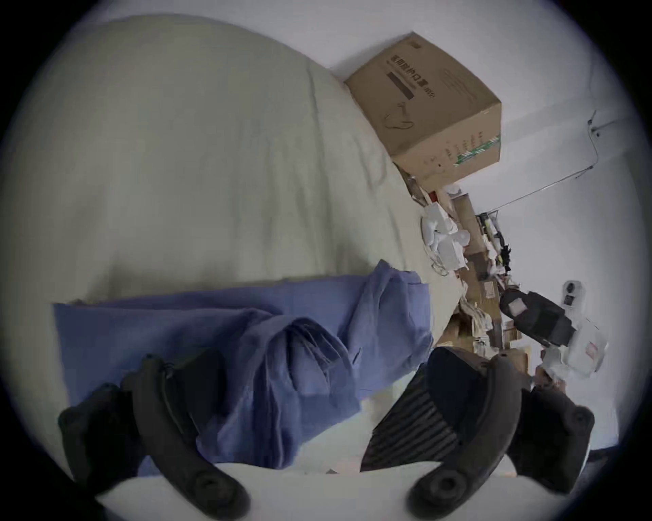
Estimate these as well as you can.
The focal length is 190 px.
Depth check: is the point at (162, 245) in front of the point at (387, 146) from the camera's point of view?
Yes.
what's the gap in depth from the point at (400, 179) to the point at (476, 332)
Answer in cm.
32.0
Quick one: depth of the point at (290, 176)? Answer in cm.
21.8
